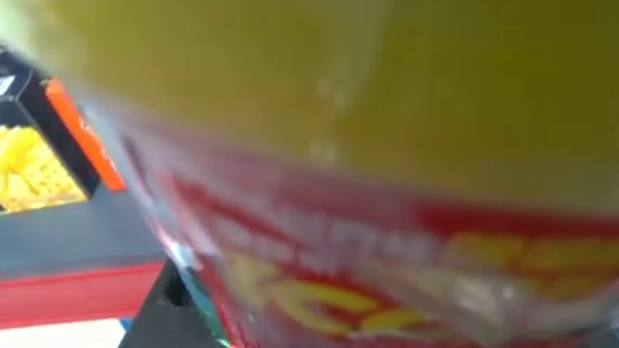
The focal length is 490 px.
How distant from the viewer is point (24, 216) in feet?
1.268

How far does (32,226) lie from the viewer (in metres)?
0.377

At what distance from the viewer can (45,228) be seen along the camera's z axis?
374 mm

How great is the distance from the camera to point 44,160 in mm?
356

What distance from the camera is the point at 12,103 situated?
321 mm

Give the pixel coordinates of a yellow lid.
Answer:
[398,133]

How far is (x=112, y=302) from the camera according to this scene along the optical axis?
1.156ft

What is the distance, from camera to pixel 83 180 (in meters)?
0.379
